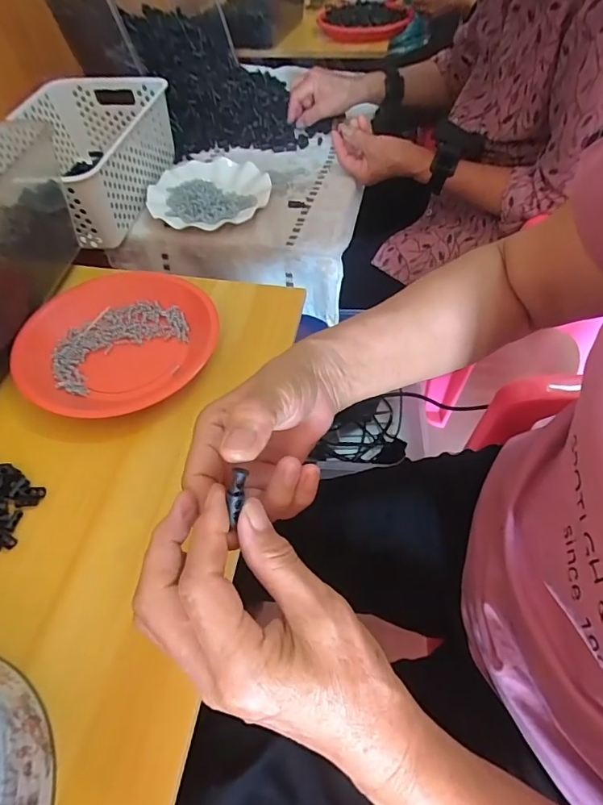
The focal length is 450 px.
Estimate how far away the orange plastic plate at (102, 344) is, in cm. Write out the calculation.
Endpoints: (16, 385), (214, 305)
True size ≈ 21.8 cm
Size in pixels = √((214 - 16)² + (385 - 305)²) = 214 px
Distance from the camera = focal length × true size / size in pixels = 450 × 21.8 / 214 = 45.8 cm
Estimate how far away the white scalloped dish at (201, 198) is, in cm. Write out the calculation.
Endpoints: (145, 203), (271, 186)
True size ≈ 19.5 cm
Size in pixels = √((271 - 145)² + (203 - 186)²) = 127 px
Distance from the camera = focal length × true size / size in pixels = 450 × 19.5 / 127 = 69.1 cm
